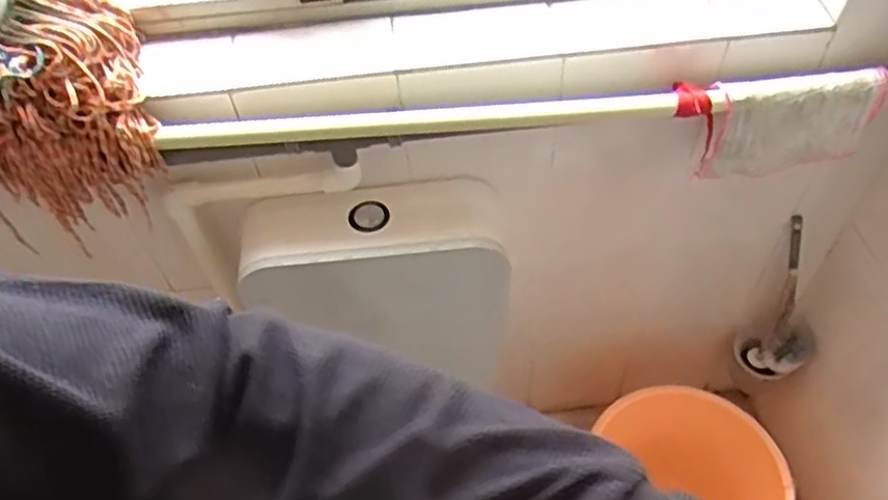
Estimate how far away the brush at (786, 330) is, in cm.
122.3
